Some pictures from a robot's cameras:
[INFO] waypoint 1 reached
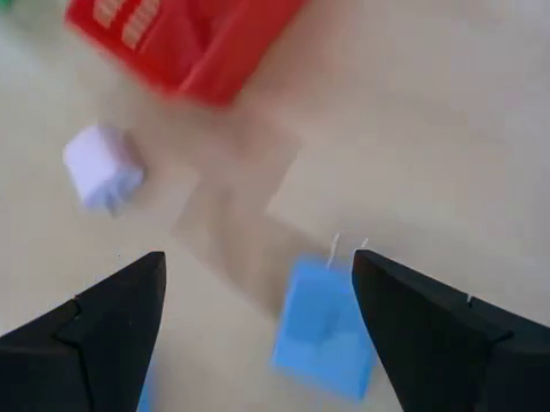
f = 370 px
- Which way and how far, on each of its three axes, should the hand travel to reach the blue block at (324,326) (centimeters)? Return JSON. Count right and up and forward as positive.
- {"right_cm": 3.4, "up_cm": -5.8, "forward_cm": 4.4}
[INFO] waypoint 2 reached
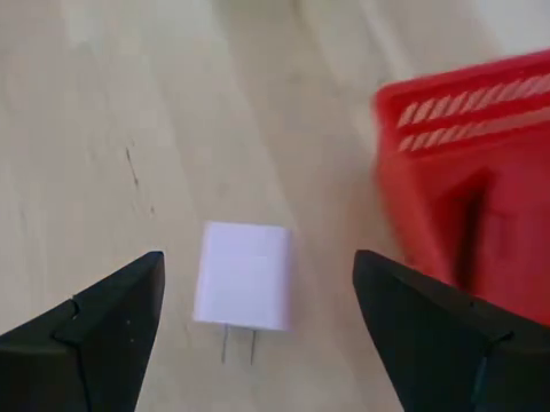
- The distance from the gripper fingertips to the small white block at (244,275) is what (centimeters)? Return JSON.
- {"result_cm": 5.0}
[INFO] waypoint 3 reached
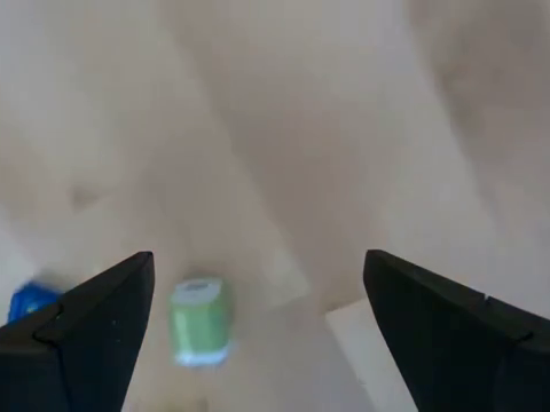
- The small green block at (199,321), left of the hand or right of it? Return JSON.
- {"result": "left"}
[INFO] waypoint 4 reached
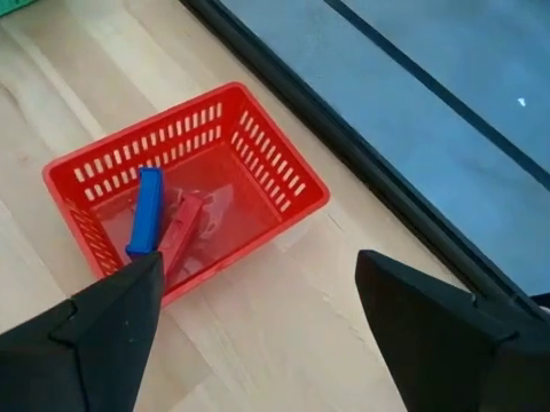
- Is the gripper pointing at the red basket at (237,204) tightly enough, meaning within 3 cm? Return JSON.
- {"result": false}
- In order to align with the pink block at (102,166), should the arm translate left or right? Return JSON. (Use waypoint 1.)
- {"result": "left"}
